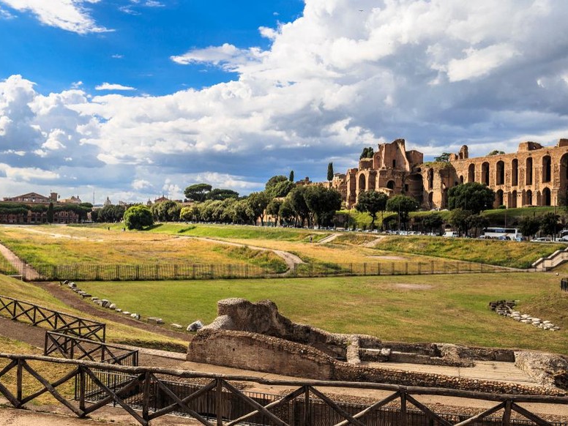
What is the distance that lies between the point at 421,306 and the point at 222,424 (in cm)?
2575

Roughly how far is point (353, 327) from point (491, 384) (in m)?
11.6

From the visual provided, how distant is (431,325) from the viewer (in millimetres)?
26400

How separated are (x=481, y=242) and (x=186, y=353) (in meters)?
54.7

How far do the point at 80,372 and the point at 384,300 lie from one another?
91.3 ft

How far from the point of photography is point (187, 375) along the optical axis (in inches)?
335

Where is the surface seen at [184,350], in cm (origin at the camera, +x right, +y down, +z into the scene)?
(-374, 520, 1832)

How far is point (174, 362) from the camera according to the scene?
51.2ft

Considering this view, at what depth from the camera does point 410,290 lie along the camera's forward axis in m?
38.9

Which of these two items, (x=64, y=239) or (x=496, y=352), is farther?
(x=64, y=239)

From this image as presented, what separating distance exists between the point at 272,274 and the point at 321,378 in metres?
33.8

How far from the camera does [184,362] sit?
15.7 metres

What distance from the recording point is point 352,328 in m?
25.4

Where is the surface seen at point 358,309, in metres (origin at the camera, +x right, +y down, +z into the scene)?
(4.65, 6.04, 30.80)

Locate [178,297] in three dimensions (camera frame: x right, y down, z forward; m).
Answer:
(-7.23, 5.82, 33.44)

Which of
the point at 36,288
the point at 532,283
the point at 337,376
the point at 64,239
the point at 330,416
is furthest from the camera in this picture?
the point at 64,239

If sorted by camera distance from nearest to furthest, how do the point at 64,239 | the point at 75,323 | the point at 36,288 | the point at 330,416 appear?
the point at 330,416
the point at 75,323
the point at 36,288
the point at 64,239

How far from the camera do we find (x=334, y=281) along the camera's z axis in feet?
146

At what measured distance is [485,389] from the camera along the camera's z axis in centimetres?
1420

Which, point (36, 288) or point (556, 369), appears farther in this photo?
point (36, 288)

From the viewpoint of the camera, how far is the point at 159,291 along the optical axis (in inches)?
1409

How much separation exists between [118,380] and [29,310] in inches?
356

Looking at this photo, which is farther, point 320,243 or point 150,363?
point 320,243
